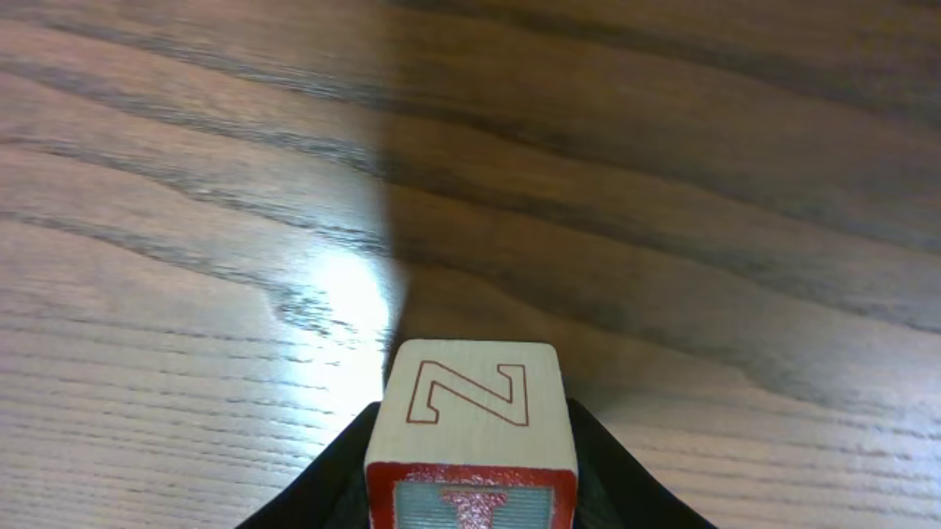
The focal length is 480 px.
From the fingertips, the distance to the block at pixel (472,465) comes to 1.1 inches.
